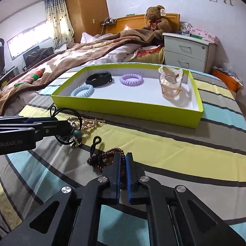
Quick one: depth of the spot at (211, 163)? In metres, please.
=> 0.108 m.
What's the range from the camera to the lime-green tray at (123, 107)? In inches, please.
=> 6.5 in.
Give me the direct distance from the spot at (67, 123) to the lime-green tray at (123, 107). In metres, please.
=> 0.081 m.
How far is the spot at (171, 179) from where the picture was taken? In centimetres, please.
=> 10.7 cm.
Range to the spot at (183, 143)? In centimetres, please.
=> 13.5 cm.
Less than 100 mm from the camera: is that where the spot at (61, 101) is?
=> Nope.
